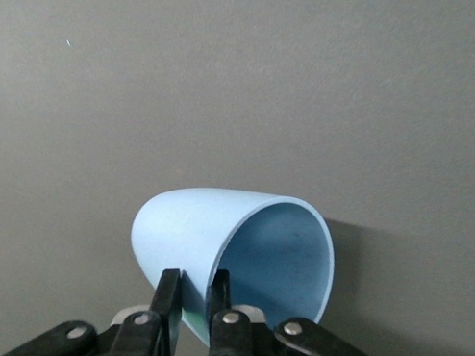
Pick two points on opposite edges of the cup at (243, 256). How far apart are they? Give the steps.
Physical size ≈ 9.6 cm
Opposite edges: (145, 275), (331, 240)
Size in the image = √((331 − 145)² + (275 − 240)²) = 189 px
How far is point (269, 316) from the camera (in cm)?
19.0
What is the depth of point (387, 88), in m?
0.20
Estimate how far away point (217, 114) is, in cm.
25.6
